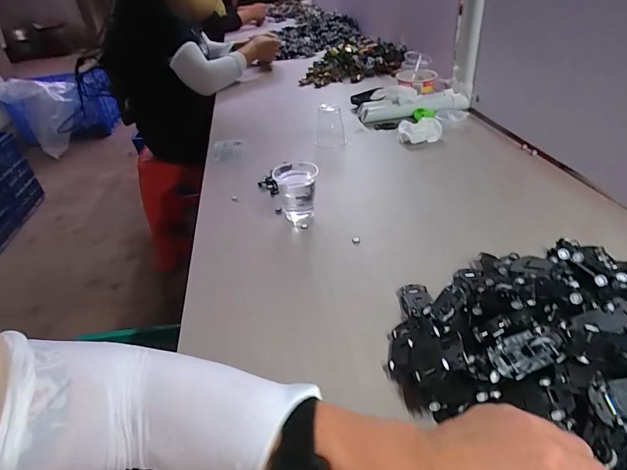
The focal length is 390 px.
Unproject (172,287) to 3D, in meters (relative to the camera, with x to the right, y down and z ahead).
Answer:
(-0.639, 0.240, 1.774)

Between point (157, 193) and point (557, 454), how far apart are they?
4.825 ft

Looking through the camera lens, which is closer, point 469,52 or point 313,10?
point 469,52

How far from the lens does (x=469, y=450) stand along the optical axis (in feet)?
0.75

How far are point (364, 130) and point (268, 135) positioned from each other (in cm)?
22.1

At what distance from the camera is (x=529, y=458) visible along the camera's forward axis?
0.705ft

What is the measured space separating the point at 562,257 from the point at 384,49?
97.0 cm

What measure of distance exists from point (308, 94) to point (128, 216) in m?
1.24

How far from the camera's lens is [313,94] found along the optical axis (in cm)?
108.6

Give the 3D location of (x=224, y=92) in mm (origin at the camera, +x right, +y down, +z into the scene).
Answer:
(-265, -426, 1169)

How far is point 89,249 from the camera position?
2017mm

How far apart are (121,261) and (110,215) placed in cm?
28.9

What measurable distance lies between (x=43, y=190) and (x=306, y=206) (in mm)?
2259

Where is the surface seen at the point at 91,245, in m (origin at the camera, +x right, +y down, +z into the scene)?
(-1.144, 0.053, 2.013)

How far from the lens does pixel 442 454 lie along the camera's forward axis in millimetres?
231

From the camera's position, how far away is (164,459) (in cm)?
27.4

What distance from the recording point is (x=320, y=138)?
788 mm

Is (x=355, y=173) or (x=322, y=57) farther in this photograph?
(x=322, y=57)

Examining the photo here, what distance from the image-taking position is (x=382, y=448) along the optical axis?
23.9cm

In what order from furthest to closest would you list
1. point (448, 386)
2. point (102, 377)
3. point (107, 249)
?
1. point (107, 249)
2. point (448, 386)
3. point (102, 377)

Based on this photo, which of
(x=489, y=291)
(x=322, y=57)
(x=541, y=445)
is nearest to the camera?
(x=541, y=445)

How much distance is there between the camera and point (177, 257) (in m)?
1.73

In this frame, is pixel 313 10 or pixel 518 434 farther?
pixel 313 10
